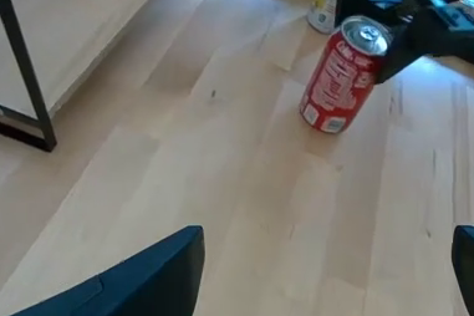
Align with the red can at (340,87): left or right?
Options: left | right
right

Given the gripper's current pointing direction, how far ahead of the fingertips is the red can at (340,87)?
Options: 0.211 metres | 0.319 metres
0.319 metres

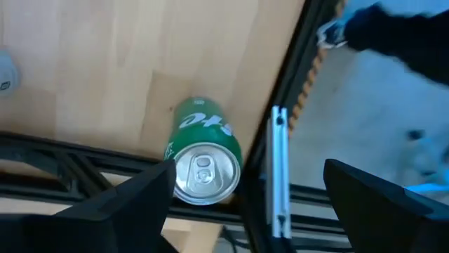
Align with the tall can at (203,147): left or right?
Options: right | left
left

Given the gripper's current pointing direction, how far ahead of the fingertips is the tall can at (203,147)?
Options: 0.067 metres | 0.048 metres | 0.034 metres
0.067 metres

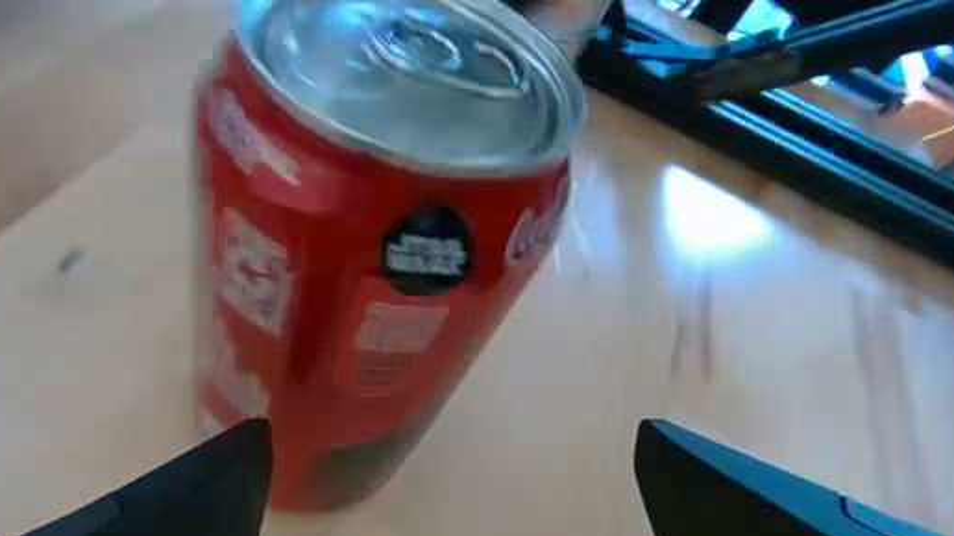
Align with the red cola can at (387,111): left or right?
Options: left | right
left

